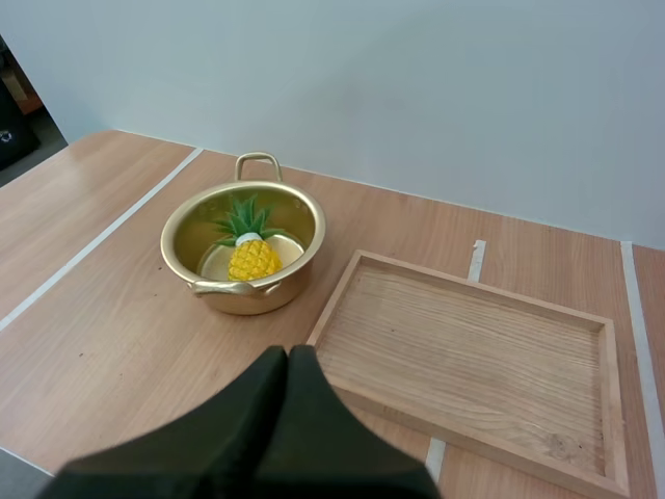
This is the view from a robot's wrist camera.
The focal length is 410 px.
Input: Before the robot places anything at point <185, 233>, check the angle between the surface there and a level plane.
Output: 82°
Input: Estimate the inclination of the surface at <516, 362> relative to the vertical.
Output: 89°
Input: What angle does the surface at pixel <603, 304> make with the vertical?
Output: 90°
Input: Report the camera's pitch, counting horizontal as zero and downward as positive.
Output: 45°
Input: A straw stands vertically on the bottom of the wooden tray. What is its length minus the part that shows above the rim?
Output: 16 millimeters
